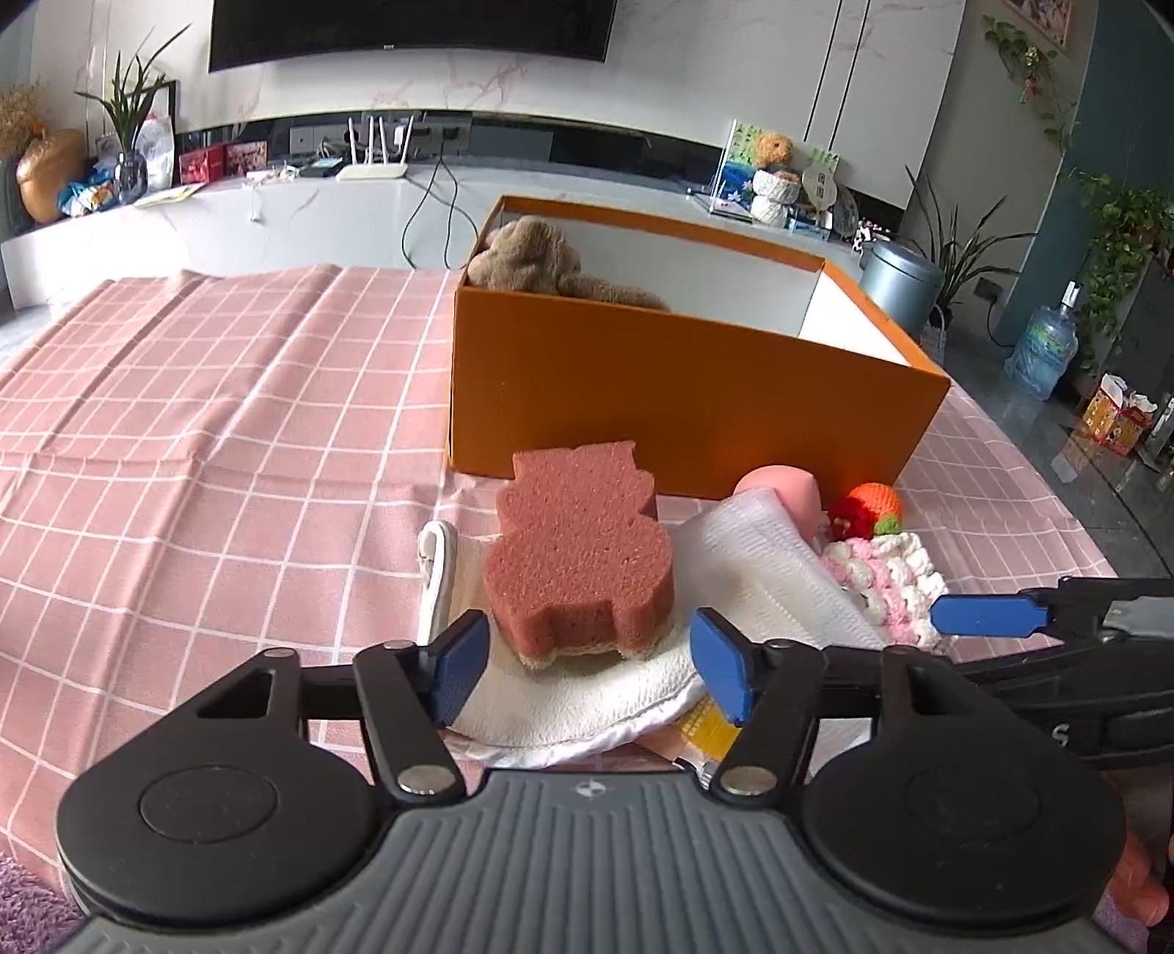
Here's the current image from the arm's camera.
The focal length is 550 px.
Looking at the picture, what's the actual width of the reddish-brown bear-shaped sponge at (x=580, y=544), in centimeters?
7.3

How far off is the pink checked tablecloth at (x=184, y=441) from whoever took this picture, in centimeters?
28.5

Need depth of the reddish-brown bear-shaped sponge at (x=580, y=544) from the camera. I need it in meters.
0.219

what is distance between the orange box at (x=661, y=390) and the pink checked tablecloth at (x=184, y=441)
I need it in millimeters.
302

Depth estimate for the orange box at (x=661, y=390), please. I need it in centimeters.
27.9

